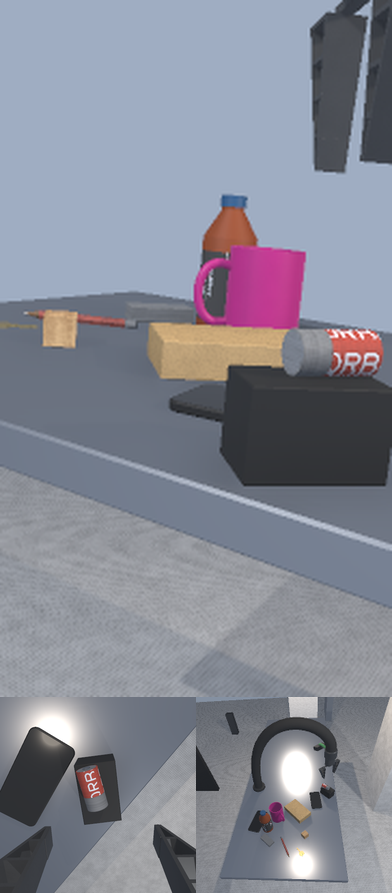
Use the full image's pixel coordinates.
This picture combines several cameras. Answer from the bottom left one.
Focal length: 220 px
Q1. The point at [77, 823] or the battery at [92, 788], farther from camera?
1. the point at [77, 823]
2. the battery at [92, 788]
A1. 1

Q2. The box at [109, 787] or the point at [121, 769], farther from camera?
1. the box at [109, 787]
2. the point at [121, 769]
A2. 2

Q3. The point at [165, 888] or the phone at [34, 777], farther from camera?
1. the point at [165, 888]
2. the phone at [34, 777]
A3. 1

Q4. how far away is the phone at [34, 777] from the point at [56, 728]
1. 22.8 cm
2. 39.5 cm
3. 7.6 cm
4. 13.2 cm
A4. 3

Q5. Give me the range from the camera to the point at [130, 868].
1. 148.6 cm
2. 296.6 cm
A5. 1

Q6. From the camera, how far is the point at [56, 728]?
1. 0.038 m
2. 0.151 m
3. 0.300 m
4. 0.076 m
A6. 3

